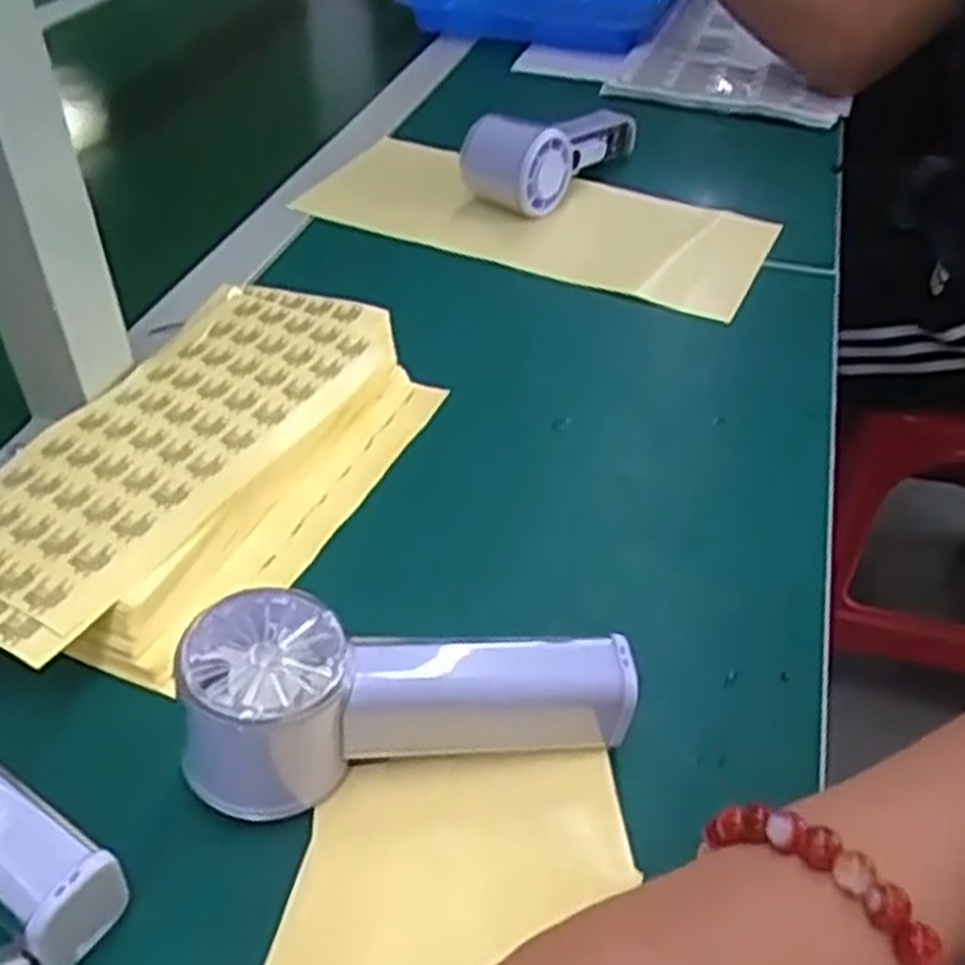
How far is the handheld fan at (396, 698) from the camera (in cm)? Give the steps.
Opposite edges: (182, 713), (635, 672)
Real size ≈ 15.5 cm
Size in pixels = √((635 − 182)² + (713 − 672)²) = 455 px
Focal length ≈ 970 px
Depth = focal length × real size / size in pixels = 970 × 15.5 / 455 = 33.0 cm
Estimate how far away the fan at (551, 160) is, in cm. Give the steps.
Opposite edges: (459, 155), (634, 148)
Real size ≈ 12.7 cm
Size in pixels = √((634 − 459)² + (155 − 148)²) = 175 px
Depth = focal length × real size / size in pixels = 970 × 12.7 / 175 = 70.4 cm
